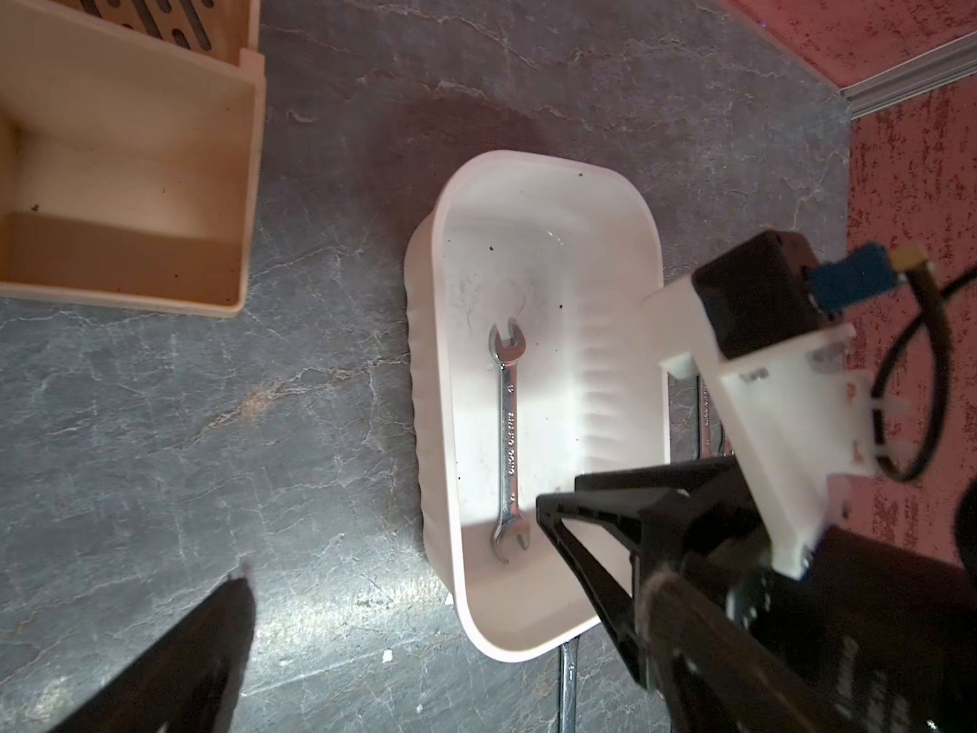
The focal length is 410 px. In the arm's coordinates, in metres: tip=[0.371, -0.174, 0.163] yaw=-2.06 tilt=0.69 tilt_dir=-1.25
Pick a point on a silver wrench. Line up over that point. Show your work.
Silver wrench: at (508, 432)
Where the gripper would land: (316, 464)
Offset right in the image ≈ 0.126 m
Offset up in the image ≈ 0.007 m
Image right, in the arm's axes = (cos(yaw), sin(yaw)) = (cos(-2.06), sin(-2.06)) = (-0.470, -0.883)
Image up, in the arm's axes = (-sin(yaw), cos(yaw)) = (0.883, -0.470)
Move = offset right · image right + offset up · image up = 0.126 · (-0.470, -0.883) + 0.007 · (0.883, -0.470) = (-0.053, -0.115) m
Goal = tip + move = (0.371, -0.174) + (-0.053, -0.115) = (0.318, -0.289) m
Distance to move = √((-0.053)² + (-0.115)²) = 0.127 m
Lined up to begin with (within 0.02 m)? 0.127 ≥ 0.02, so no
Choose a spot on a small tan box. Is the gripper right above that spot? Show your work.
Small tan box: at (123, 189)
Where the gripper would land: (316, 464)
Offset right in the image ≈ -0.083 m
Offset up in the image ≈ 0.121 m
Image right, in the arm's axes = (cos(yaw), sin(yaw)) = (cos(-2.06), sin(-2.06)) = (-0.470, -0.883)
Image up, in the arm's axes = (-sin(yaw), cos(yaw)) = (0.883, -0.470)
Move = offset right · image right + offset up · image up = -0.083 · (-0.470, -0.883) + 0.121 · (0.883, -0.470) = (0.146, 0.016) m
Goal = tip + move = (0.371, -0.174) + (0.146, 0.016) = (0.517, -0.158) m
Distance to move = √(0.146² + 0.016²) = 0.147 m
Lined up (within 0.02 m)? 0.147 ≥ 0.02, so no
